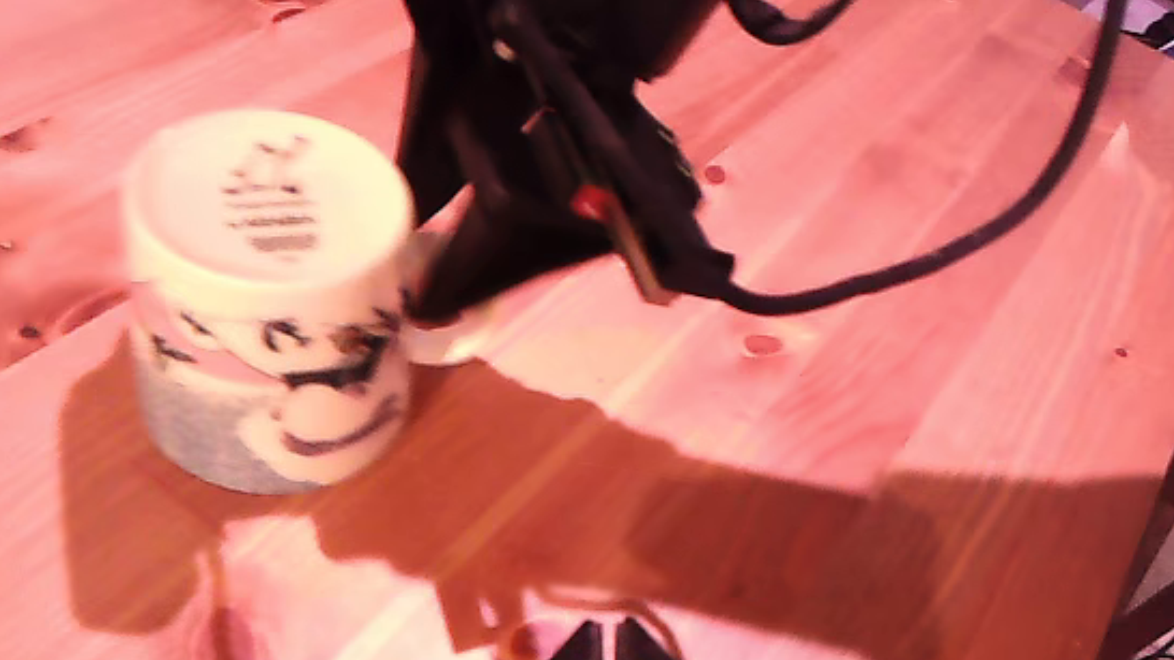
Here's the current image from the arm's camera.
1. Set the gripper width for the cup @ (271, 308): how wide is it (centimetres)? Use a full sentence.
The physical width of the cup @ (271, 308) comes out to 7.7 centimeters.
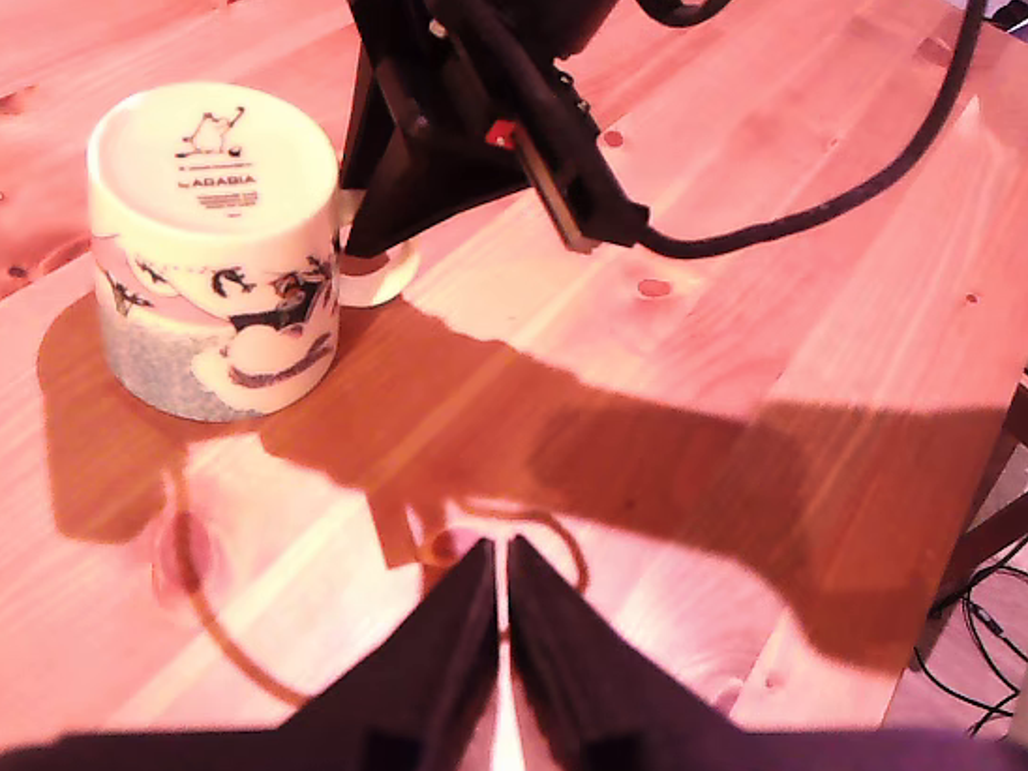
2. Set the gripper width for the coffee cup @ (216, 256): how wide is it (centimetres)? Use a full sentence.
The physical width of the coffee cup @ (216, 256) comes out to 9.8 centimeters.
